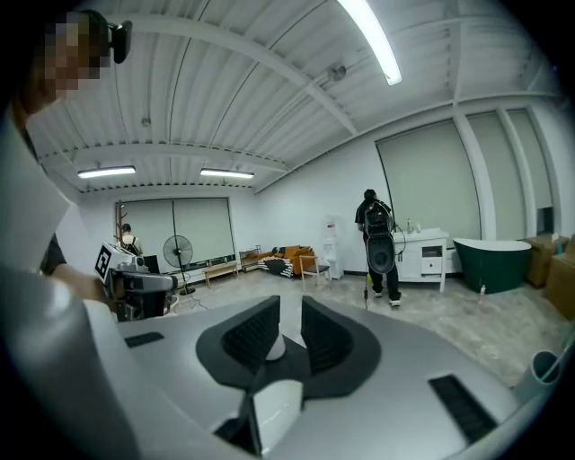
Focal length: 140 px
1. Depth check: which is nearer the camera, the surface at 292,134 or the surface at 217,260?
The surface at 292,134 is closest.
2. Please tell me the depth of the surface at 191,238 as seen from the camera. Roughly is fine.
Maybe 12 feet.
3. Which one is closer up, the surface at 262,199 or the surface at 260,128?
Looks like the surface at 260,128.
